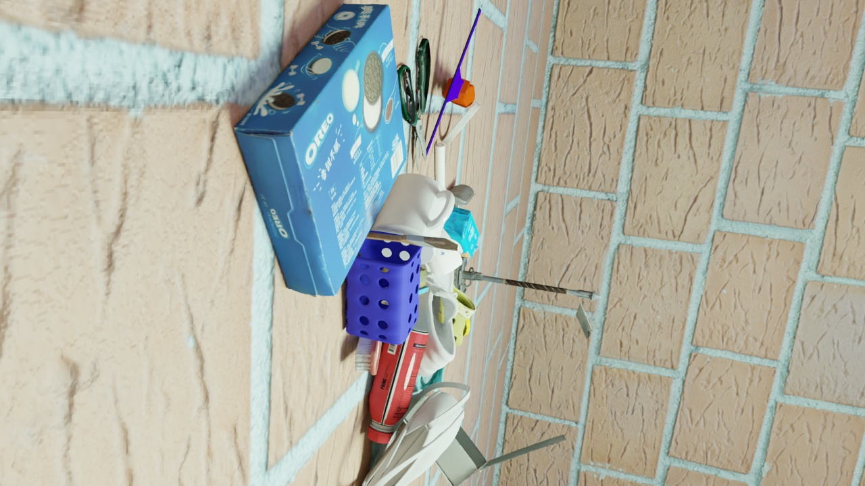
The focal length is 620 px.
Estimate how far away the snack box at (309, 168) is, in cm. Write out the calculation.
Edges: (307, 42), (337, 292)
True size across the view ≈ 25.2 cm
Apparent size = √((337 − 307)² + (292 − 42)²) = 252 px
Distance = focal length × true size ÷ apparent size = 620 × 25.2 ÷ 252 = 62.0 cm
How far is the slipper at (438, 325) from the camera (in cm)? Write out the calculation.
Edges: (434, 273), (431, 375)
True size across the view ≈ 17.2 cm
Apparent size = √((434 − 431)² + (375 − 273)²) = 102 px
Distance = focal length × true size ÷ apparent size = 620 × 17.2 ÷ 102 = 104.5 cm
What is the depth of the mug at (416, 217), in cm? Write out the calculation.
Edges: (381, 207), (461, 262)
True size across the view ≈ 13.0 cm
Apparent size = √((461 − 381)² + (262 − 207)²) = 97 px
Distance = focal length × true size ÷ apparent size = 620 × 13.0 ÷ 97 = 83.1 cm
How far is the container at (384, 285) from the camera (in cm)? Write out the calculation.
Edges: (383, 240), (383, 342)
True size across the view ≈ 12.9 cm
Apparent size = 342 − 240 = 102 px
Distance = focal length × true size ÷ apparent size = 620 × 12.9 ÷ 102 = 78.4 cm
